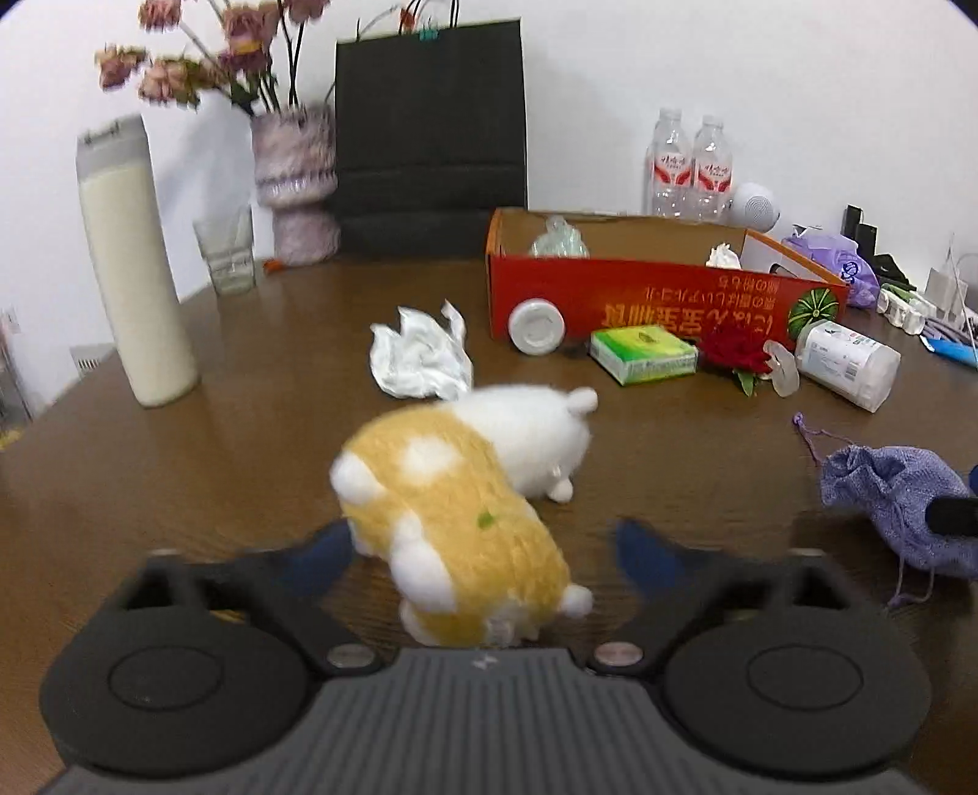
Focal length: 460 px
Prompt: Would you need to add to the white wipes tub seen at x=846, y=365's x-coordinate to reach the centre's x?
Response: no

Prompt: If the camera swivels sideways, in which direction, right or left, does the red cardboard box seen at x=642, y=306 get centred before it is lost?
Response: right

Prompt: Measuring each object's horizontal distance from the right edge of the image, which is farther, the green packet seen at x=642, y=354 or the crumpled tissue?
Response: the crumpled tissue

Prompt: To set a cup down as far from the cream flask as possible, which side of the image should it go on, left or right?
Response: right

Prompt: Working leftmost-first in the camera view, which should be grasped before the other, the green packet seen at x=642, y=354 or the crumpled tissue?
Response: the crumpled tissue

